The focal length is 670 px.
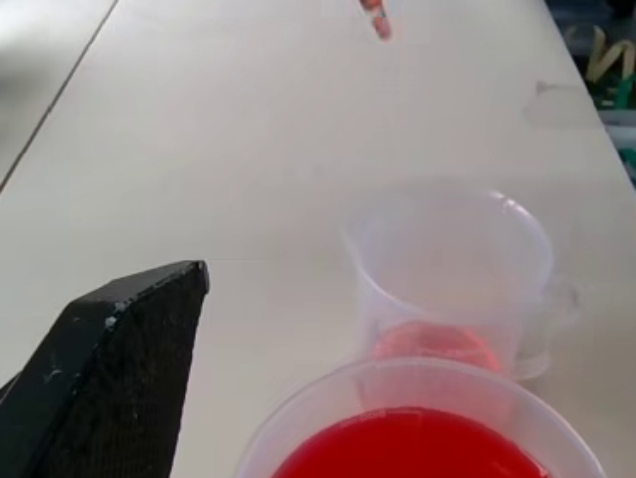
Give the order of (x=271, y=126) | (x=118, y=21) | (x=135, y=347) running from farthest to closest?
(x=118, y=21) → (x=271, y=126) → (x=135, y=347)

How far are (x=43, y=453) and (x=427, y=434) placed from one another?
0.146 m

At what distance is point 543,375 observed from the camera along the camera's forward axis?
28.9 cm

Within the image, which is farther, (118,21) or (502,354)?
(118,21)

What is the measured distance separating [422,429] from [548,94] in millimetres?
361

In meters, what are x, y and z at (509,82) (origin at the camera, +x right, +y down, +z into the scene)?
(0.144, -0.118, 0.491)

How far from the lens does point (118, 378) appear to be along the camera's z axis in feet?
0.238

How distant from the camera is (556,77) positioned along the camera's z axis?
501mm

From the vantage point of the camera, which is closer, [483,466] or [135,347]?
[135,347]

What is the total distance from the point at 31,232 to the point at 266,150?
0.464 feet

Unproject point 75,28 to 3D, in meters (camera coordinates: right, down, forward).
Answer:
(-0.191, -0.168, 0.546)

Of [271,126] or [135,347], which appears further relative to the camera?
[271,126]

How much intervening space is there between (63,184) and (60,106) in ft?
0.290

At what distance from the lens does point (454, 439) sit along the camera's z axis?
0.612ft

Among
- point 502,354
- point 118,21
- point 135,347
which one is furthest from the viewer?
point 118,21

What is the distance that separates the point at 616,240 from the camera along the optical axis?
0.360m

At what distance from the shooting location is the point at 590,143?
1.426 ft

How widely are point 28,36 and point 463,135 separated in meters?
0.344

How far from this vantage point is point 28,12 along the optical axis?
22.12 inches

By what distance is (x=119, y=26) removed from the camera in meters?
0.551

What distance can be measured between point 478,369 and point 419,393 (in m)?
0.018

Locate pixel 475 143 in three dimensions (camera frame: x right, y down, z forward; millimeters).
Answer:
(104, -62, 431)

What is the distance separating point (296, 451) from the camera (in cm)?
18.0
